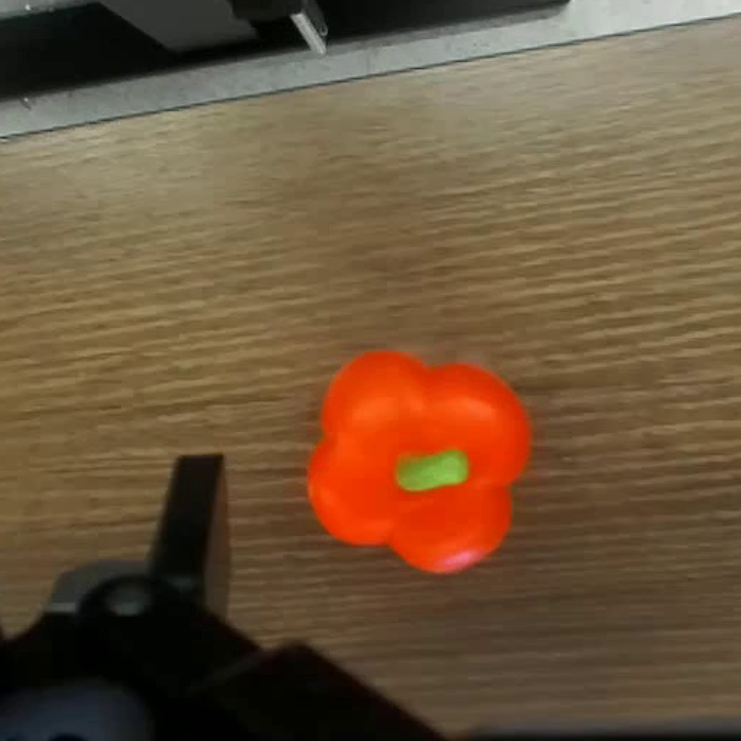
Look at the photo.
> check: width of the pepper < 2 centimeters?
no
> Estimate the camera's range to the pepper.
23.8 centimeters
